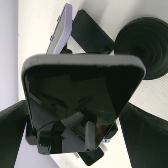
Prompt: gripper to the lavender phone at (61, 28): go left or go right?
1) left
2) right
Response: 1

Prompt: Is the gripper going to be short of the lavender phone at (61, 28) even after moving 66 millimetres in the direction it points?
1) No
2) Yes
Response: 2

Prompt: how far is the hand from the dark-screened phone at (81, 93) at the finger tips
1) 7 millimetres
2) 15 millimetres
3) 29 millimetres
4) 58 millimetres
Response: 4

